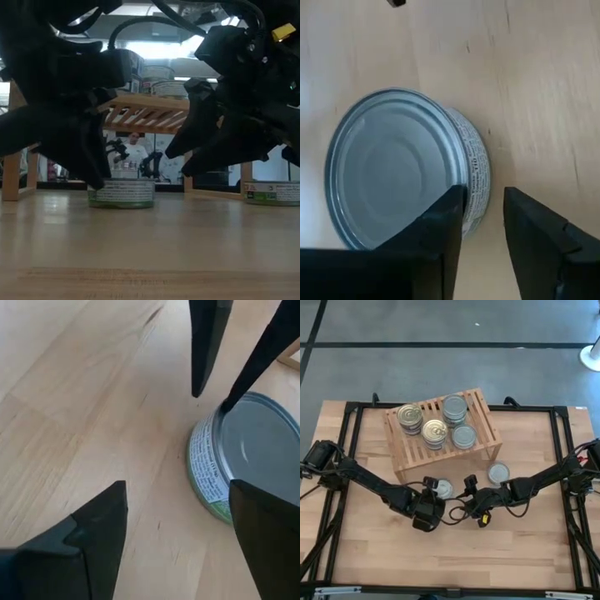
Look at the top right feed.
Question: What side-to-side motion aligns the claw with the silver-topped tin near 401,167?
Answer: left by 35 millimeters

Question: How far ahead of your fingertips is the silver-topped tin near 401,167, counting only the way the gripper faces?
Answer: 14 millimeters

